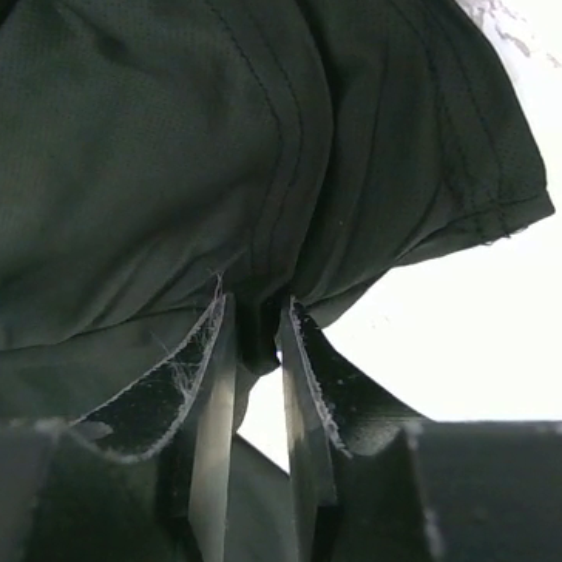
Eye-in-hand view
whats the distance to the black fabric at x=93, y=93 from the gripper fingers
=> 0.076 meters
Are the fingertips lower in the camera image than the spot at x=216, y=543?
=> no
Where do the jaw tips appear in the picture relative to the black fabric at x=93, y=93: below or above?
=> below
